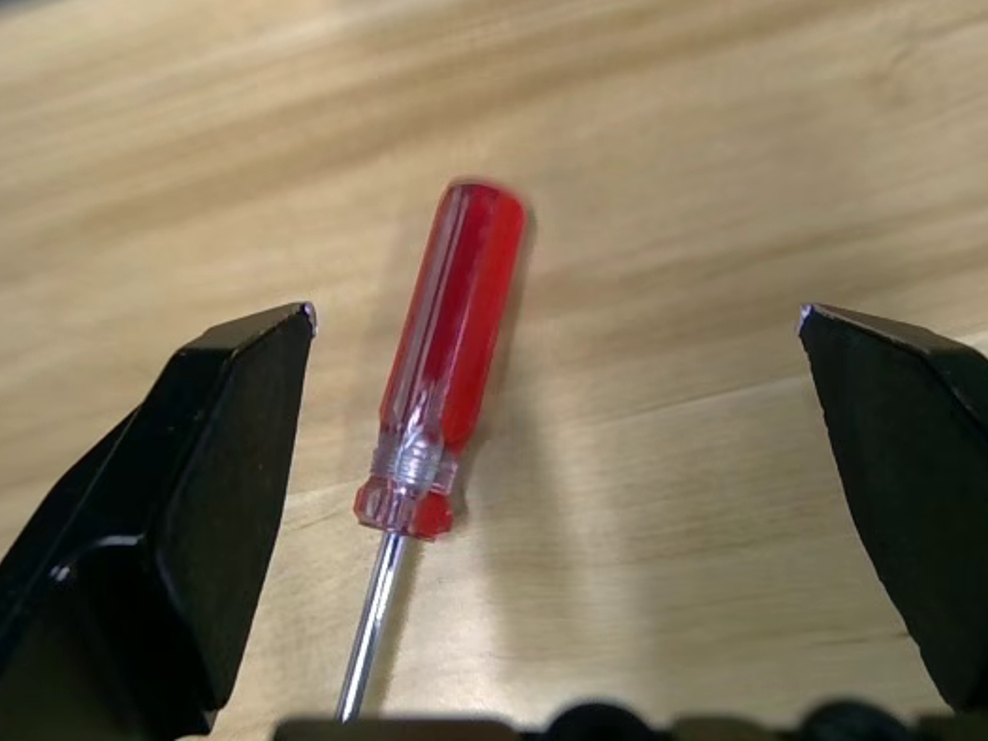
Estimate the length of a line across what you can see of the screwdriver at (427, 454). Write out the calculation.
Real size ≈ 1.8 cm
Edge pixels: (377, 442), (459, 462)
Apparent size = √((459 − 377)² + (462 − 442)²) = 84 px
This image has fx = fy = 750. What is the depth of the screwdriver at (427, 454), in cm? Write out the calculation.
Distance = focal length × real size ÷ apparent size = 750 × 1.8 ÷ 84 = 16.1 cm
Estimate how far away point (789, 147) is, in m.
0.178
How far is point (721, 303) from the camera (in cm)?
16.8
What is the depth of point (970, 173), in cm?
16.7
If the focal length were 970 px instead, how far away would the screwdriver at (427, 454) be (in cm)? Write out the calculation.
Distance = focal length × real size ÷ apparent size = 970 × 1.8 ÷ 84 = 20.8 cm
